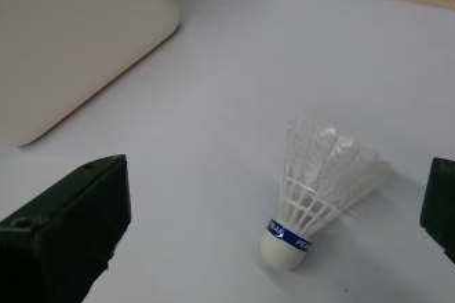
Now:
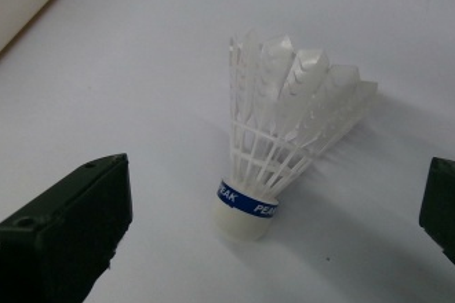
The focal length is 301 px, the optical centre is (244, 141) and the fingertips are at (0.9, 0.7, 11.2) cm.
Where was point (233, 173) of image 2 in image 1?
[281, 214]
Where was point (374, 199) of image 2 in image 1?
[384, 246]
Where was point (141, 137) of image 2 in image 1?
[201, 181]
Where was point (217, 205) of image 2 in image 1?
[266, 237]
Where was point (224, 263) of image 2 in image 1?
[262, 287]
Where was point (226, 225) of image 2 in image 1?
[273, 252]
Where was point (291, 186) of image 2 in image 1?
[322, 231]
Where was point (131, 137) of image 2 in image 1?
[192, 179]
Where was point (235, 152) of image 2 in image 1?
[285, 199]
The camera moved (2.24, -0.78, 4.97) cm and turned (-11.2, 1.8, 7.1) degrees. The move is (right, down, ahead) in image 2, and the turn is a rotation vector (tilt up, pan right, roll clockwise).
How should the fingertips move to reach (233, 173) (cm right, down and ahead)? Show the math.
In image 1: (281, 214)
Lens distortion: small
With the camera's turn undone = (281, 214) rotated by (11.2, -1.8, -7.1) degrees = (275, 149)
Shift in x = 275 - 233 = 42 px
Pixels from centre = 275 - 244 = 31 px
Depth = (focal length * move right - pixels from centre * move ahead) / shift = (301 * 2.24 - 31 * 4.97) / 42 = (674.24 - 154.07) / 42 = 520.17 / 42 = 12.4 cm
Right of the camera = (x - centre x) * depth / focal length = (233 - 244) * 12.4 / 301 = -0.5 cm
Down from the camera = (y - centre y) * depth / focal length = (173 - 141) * 12.4 / 301 = 1.3 cm
Offset = (right, down, depth) - fingertips = (-0.5, 1.3, 12.4) - (0.9, 0.7, 11.2) = (-1.4, 0.6, 1.2) cm
Would the fingertips close on that exact spot? maybe
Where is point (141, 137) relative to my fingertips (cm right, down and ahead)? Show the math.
In image 1: (201, 181)
Lens distortion: small
With the camera's turn undone = (201, 181) rotated by (11.2, -1.8, -7.1) degrees = (193, 128)
Shift in x = 193 - 141 = 52 px
Pixels from centre = 193 - 244 = -51 px
Depth = (focal length * move right - pixels from centre * move ahead) / shift = (301 * 2.24 - (-51) * 4.97) / 52 = (674.24 - (-253.47)) / 52 = 927.71 / 52 = 17.8 cm
Right of the camera = (x - centre x) * depth / focal length = (141 - 244) * 17.8 / 301 = -6.1 cm
Down from the camera = (y - centre y) * depth / focal length = (137 - 141) * 17.8 / 301 = -0.2 cm
Offset = (right, down, depth) - fingertips = (-6.1, -0.2, 17.8) - (0.9, 0.7, 11.2) = (-7.0, -0.9, 6.6) cm
Would the fingertips close on that exact spot? no
